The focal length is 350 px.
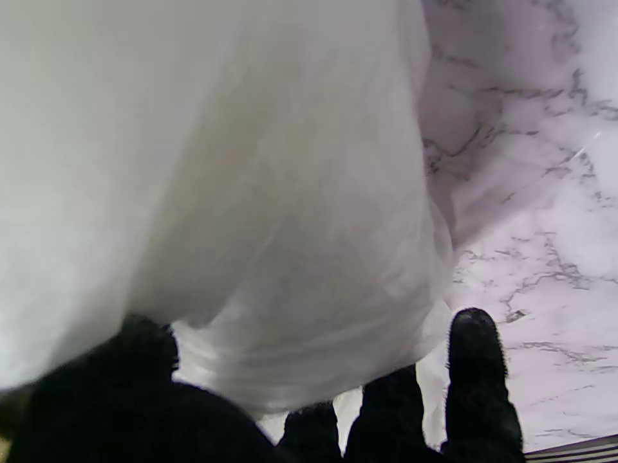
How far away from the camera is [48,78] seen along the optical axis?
0.279 ft

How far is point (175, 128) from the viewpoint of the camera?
0.092 m

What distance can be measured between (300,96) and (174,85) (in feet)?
0.104

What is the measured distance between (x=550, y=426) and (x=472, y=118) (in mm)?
365

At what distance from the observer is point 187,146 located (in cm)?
9.4

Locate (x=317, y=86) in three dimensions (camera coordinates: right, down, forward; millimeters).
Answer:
(2, -37, 91)

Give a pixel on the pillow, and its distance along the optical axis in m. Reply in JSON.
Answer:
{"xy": [165, 160], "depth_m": 0.094}

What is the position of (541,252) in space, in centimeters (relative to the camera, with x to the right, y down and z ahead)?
(11.4, 1.0, 17.1)

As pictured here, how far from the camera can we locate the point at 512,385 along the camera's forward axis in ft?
0.908

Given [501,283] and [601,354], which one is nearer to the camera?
[501,283]

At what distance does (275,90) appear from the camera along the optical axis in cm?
9.1

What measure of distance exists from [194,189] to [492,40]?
0.100 metres

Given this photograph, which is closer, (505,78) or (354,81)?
(354,81)

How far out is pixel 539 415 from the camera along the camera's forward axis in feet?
1.042

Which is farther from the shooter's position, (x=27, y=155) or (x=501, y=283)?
(x=501, y=283)

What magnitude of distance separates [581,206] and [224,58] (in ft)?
0.508

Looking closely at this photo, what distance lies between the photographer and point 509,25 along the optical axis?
0.106m

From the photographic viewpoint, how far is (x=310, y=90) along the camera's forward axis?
92mm
